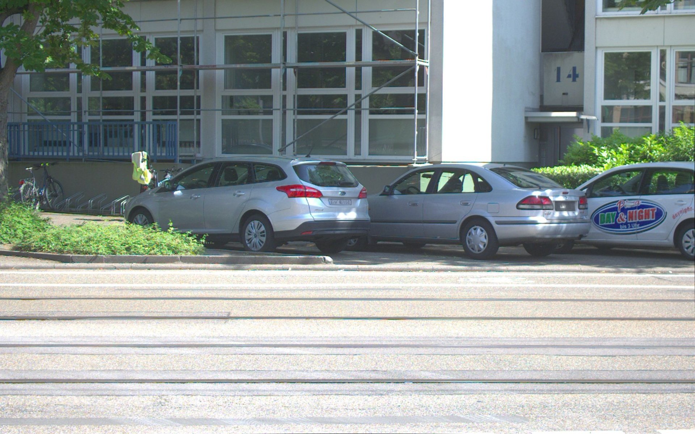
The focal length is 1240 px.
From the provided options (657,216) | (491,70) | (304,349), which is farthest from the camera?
(491,70)

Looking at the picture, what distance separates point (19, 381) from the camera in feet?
26.9

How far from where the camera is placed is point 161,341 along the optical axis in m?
9.89

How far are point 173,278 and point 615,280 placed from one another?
5.51 meters

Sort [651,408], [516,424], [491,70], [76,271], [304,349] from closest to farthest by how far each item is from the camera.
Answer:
[516,424] → [651,408] → [304,349] → [76,271] → [491,70]

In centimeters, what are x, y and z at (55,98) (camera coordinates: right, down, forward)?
(-728, -285, 3115)

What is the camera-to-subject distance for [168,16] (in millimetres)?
28898

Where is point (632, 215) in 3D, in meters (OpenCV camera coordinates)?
(4.39, 0.05, 18.97)

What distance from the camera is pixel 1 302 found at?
12.4m

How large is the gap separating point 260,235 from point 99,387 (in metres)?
10.2

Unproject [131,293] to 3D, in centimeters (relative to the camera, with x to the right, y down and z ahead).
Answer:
(-227, 86, 1322)

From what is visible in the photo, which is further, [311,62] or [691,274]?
[311,62]

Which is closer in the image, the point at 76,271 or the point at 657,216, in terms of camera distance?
the point at 76,271

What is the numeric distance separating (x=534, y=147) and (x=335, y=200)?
15239 millimetres

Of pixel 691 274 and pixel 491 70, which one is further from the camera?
pixel 491 70

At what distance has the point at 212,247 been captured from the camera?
680 inches

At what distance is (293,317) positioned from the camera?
11409 millimetres

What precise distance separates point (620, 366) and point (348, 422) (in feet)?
8.63

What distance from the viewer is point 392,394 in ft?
26.0

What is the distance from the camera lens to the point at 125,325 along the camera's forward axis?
35.2 feet

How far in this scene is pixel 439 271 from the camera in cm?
1663

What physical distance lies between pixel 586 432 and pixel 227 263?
10.1m

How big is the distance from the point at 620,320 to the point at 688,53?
69.7 ft
